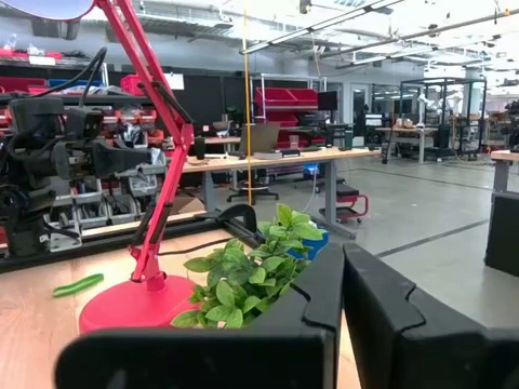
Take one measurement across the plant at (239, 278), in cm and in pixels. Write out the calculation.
Real span ≈ 14.8 cm
Opposite edges: (173, 320), (318, 229)
Apparent span = √((318 − 173)² + (320 − 229)²) = 171 px
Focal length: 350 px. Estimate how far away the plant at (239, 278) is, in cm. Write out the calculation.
Depth = focal length × real span ÷ apparent span = 350 × 14.8 ÷ 171 = 30.3 cm
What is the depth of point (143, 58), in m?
0.43
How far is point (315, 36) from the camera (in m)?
4.86
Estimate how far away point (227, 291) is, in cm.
29.5
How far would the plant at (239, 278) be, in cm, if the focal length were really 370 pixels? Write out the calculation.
Depth = focal length × real span ÷ apparent span = 370 × 14.8 ÷ 171 = 32.0 cm
